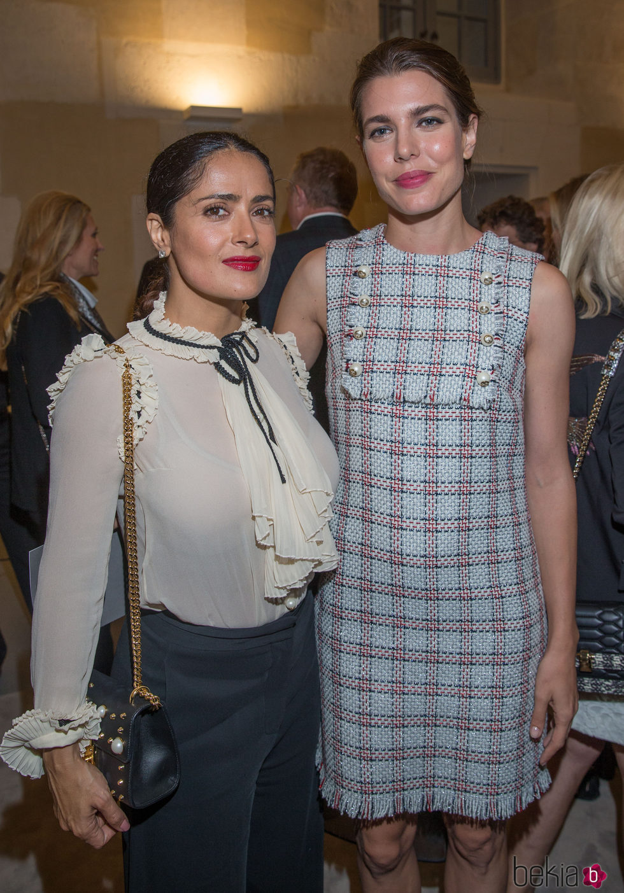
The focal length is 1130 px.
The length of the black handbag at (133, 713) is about 0.6 m.
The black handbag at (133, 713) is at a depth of 1.5 m.
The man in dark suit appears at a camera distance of 3.0 m.
